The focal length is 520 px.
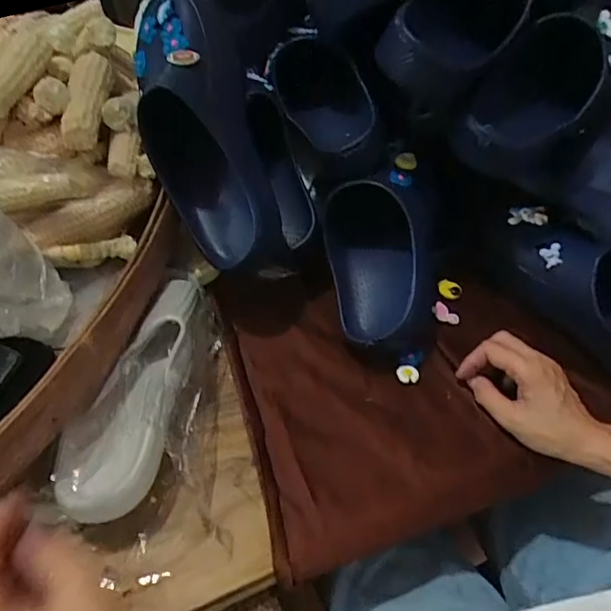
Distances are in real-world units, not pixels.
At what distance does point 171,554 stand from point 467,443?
0.865 feet

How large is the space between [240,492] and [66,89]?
1.362ft

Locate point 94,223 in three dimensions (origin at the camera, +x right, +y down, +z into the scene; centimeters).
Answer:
(-22.1, -8.5, 53.7)

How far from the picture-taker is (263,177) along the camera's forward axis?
0.54 m

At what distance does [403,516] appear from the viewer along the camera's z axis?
427mm

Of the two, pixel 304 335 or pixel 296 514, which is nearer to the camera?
pixel 296 514

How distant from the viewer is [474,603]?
485 mm

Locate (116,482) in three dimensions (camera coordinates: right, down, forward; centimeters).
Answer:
(-14.0, 13.1, 38.2)

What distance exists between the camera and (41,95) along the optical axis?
495 mm

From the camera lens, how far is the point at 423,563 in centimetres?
50.5

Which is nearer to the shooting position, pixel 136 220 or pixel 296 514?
pixel 296 514

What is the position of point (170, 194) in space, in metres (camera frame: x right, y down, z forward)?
(-0.140, -0.115, 0.535)

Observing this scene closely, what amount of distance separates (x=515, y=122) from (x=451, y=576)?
0.49 metres

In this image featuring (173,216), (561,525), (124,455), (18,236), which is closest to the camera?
(124,455)

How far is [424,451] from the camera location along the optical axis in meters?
0.46

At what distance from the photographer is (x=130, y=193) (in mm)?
540

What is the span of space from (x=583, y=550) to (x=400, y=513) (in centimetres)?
21.6

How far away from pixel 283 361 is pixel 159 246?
0.586 ft

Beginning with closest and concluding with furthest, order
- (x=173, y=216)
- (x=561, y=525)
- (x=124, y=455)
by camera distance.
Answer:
(x=124, y=455)
(x=173, y=216)
(x=561, y=525)

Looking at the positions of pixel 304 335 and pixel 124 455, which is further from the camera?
pixel 304 335

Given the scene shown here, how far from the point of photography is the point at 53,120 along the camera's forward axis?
1.673 ft

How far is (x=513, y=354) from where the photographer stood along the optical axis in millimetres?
467

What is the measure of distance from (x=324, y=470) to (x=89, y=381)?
0.684ft
